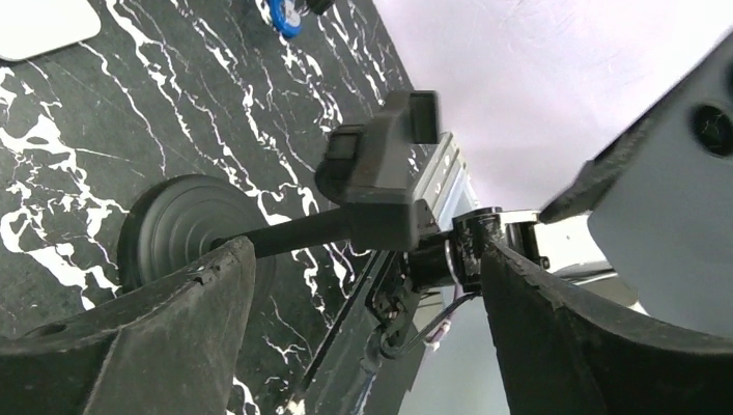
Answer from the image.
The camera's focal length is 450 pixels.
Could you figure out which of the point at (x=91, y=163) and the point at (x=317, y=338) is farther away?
The point at (x=317, y=338) sits farther back.
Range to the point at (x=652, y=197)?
Roughly 14.6cm from the viewpoint.
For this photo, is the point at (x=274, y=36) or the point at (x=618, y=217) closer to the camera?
The closer one is the point at (x=618, y=217).
